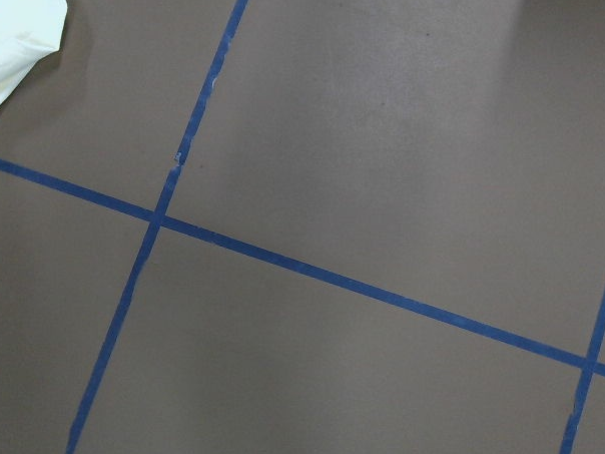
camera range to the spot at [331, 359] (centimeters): 39.9
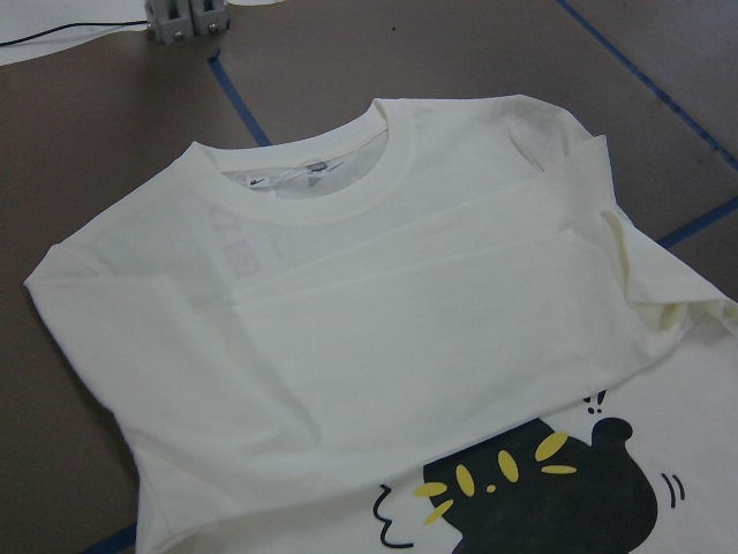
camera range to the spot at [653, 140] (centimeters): 51.3
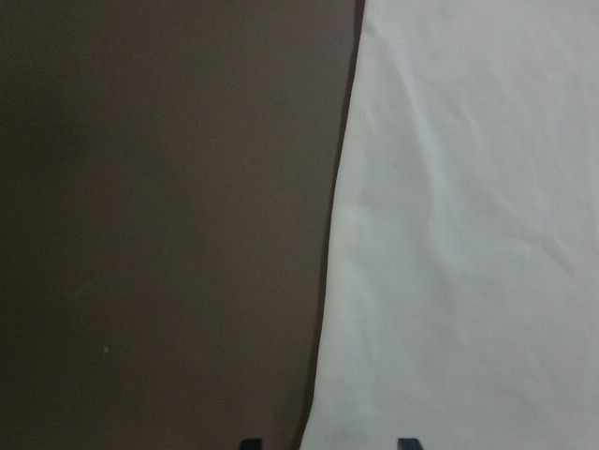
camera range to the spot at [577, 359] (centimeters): 18.9
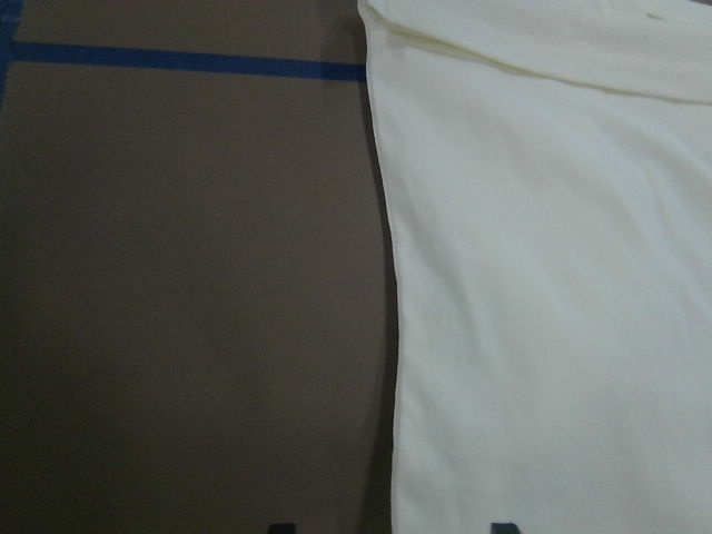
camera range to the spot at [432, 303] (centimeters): 21.7
